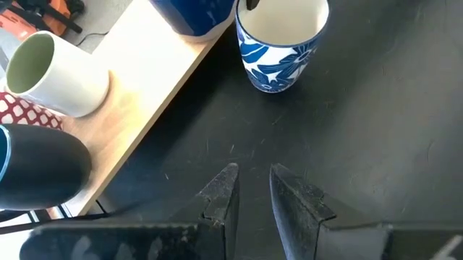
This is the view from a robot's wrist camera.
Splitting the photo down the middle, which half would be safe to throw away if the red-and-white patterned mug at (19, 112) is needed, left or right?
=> right
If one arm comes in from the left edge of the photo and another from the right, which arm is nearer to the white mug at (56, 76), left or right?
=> left
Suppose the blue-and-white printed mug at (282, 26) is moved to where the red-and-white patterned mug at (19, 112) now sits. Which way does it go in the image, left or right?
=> left
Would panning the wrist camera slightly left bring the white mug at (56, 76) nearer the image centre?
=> yes
